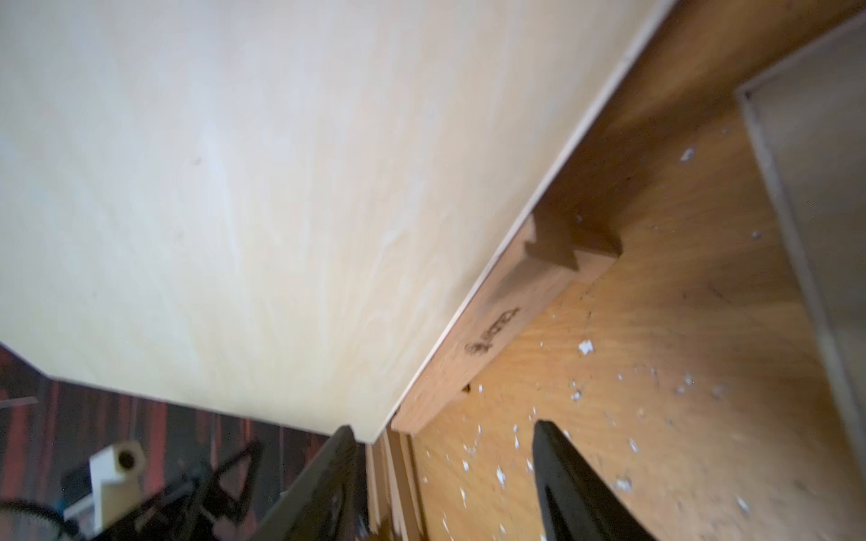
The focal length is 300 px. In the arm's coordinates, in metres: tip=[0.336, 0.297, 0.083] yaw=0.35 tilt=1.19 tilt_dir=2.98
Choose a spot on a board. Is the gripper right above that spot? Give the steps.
Board: pixel (235, 188)
Spot straight below the gripper: (615, 401)
Gap right in the image ≈ -0.027 m
Gap up in the image ≈ 0.074 m
Image right, in the arm's axes = (cos(yaw), sin(yaw)) = (cos(0.35), sin(0.35)) = (0.939, 0.343)
Image up, in the arm's axes = (-sin(yaw), cos(yaw)) = (-0.343, 0.939)
Move = gap right * image right + gap up * image up = -0.027 * (0.939, 0.343) + 0.074 * (-0.343, 0.939) = (-0.051, 0.060) m
Goal = tip + move = (0.336, 0.297) + (-0.051, 0.060) = (0.285, 0.357) m
Length of the move = sqrt((-0.051)^2 + 0.060^2) = 0.079 m
Lined up (within 0.02 m)? 0.079 >= 0.02, so no
